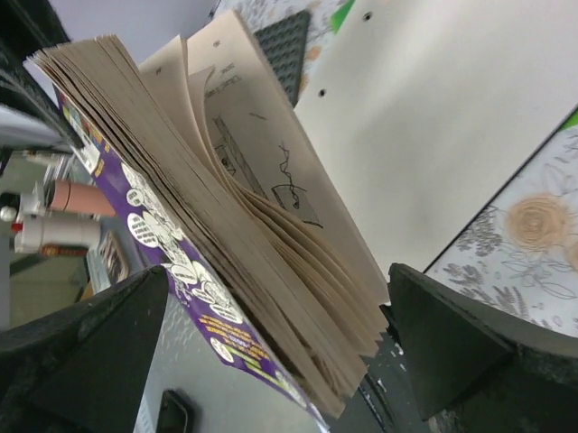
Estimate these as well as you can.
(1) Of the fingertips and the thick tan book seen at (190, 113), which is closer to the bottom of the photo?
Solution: the fingertips
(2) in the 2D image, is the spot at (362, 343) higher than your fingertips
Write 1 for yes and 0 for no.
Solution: 0
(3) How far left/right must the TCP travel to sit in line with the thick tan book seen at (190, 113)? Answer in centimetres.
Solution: 4 left
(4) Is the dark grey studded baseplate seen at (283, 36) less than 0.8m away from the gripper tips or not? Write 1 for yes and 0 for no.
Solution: 1
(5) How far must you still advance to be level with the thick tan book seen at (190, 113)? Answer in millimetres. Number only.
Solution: 61
